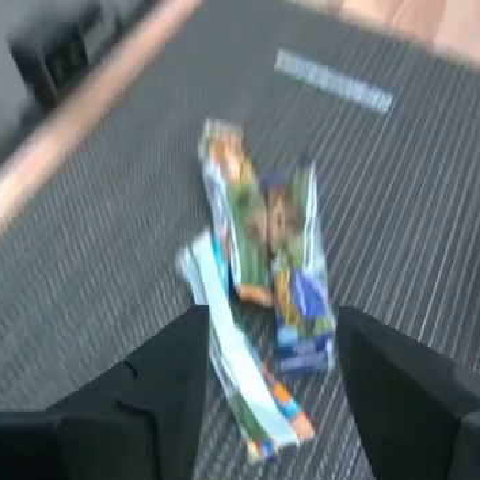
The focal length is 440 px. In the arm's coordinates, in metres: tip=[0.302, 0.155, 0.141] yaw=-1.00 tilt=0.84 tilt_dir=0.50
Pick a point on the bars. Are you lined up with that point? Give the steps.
Bars: pixel (263, 277)
Going straight down, the gripper lands at: (231, 406)
Offset right in the picture ≈ 0.018 m
Offset up in the picture ≈ 0.070 m
Picture right, in the arm's axes = (cos(yaw), sin(yaw)) = (cos(-1.00), sin(-1.00)) = (0.540, -0.841)
Picture up, in the arm's axes = (-sin(yaw), cos(yaw)) = (0.841, 0.540)
Move = offset right × picture right + offset up × picture up = 0.018 × (0.540, -0.841) + 0.070 × (0.841, 0.540) = (0.069, 0.023) m
Goal = tip + move = (0.302, 0.155) + (0.069, 0.023) = (0.371, 0.178) m
Length of the move = √(0.069² + 0.023²) = 0.073 m
Lined up (within 0.02 m)? 0.073 ≥ 0.02, so no
